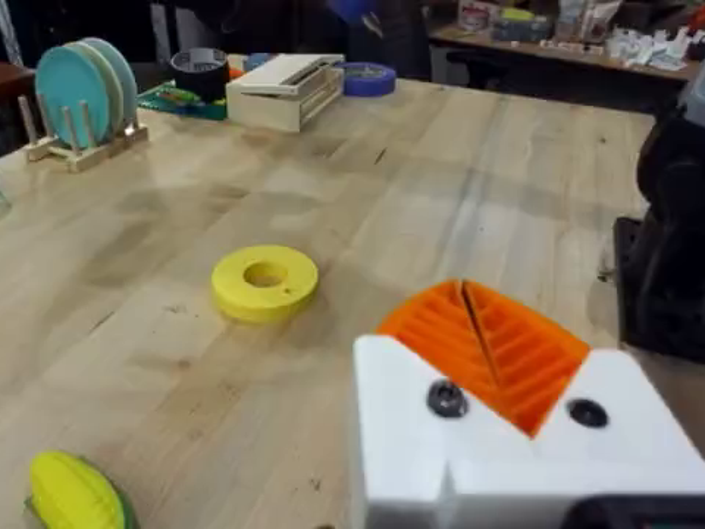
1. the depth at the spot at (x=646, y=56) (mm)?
1798 mm
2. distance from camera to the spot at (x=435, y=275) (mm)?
486 mm
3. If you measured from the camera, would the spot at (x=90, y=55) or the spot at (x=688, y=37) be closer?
The spot at (x=90, y=55)
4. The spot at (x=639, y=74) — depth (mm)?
1821 mm
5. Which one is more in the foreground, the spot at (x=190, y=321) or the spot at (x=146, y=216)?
The spot at (x=190, y=321)
